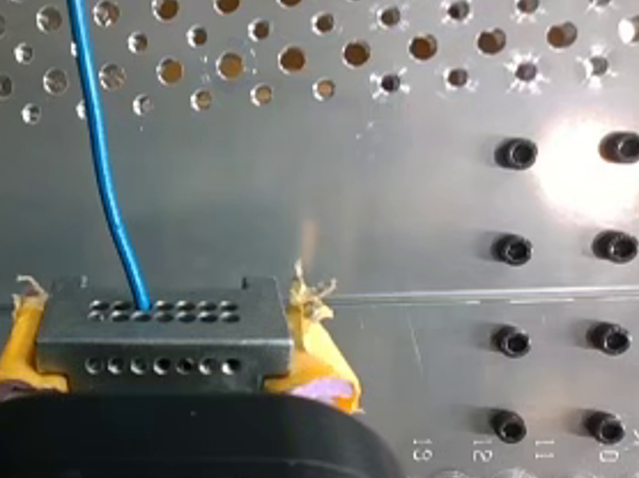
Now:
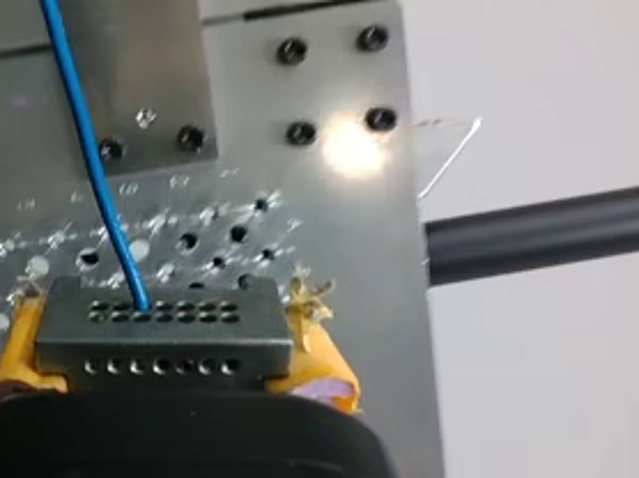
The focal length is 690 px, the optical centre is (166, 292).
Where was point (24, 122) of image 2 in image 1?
out of view
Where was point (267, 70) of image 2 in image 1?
out of view
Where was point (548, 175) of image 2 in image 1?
out of view
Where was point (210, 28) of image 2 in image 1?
out of view
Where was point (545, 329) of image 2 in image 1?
out of view
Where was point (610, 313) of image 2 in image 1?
out of view
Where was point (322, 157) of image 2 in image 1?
out of view
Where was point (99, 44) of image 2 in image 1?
out of view
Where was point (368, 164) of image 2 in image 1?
out of view
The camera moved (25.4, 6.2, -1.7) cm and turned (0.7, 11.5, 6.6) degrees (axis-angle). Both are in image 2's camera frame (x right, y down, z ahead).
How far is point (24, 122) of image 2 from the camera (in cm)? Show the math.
Same point in image 1: out of view, so can't triangulate
Estimated depth ≈ 27.9 cm
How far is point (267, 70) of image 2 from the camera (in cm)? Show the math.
Same point in image 1: out of view, so can't triangulate
Estimated depth ≈ 28.0 cm
